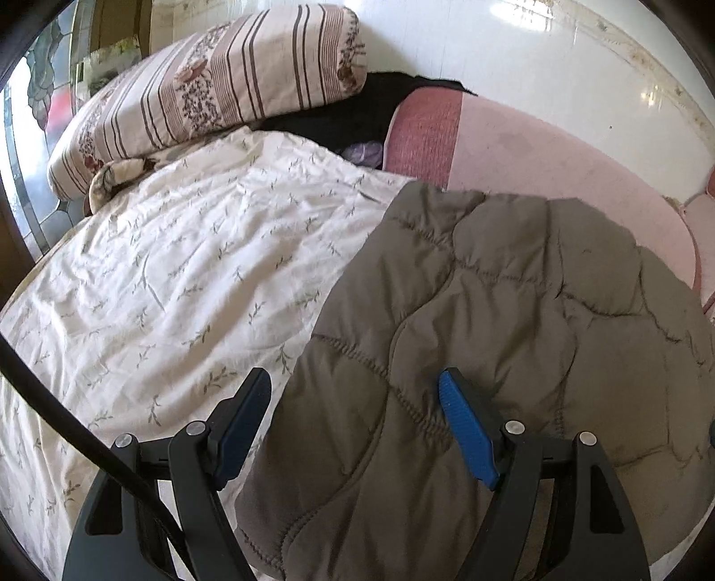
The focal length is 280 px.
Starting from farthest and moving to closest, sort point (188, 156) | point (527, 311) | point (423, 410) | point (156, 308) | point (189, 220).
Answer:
point (188, 156) > point (189, 220) > point (156, 308) > point (527, 311) > point (423, 410)

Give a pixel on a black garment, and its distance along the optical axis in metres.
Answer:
(358, 112), 0.398 metres

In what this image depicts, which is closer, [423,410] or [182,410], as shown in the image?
[423,410]

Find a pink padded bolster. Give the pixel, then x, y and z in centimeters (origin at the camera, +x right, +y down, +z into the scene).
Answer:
(536, 157), at (26.3, -20.6, 29.8)

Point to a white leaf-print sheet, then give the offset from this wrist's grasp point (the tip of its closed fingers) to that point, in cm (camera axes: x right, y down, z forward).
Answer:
(179, 268), offset (-18.5, -6.6, 11.5)

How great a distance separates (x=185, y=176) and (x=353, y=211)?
0.928 feet

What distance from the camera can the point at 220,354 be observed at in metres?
0.19

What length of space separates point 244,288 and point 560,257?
25.2 centimetres

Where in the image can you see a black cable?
[54,402]

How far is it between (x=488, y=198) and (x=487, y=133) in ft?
0.74

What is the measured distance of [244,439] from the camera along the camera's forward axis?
0.260 ft

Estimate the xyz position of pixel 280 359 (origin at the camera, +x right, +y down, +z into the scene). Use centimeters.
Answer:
(-5.6, 4.5, 19.6)

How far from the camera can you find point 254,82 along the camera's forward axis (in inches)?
11.81

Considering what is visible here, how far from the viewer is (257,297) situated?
23.1cm

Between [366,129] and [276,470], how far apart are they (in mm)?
486

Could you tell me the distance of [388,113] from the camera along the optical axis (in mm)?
398

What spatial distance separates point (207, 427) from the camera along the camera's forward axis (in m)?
0.07

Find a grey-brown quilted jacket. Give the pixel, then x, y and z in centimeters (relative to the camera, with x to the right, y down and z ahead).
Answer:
(514, 313), at (8.4, 0.8, 12.9)

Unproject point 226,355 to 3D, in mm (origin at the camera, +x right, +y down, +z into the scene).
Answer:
(-97, 42, 187)

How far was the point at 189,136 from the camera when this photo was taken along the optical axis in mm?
354

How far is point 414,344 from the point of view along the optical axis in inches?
4.82

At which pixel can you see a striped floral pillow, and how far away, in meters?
(215,90), 0.294 meters

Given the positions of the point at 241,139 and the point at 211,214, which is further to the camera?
the point at 241,139
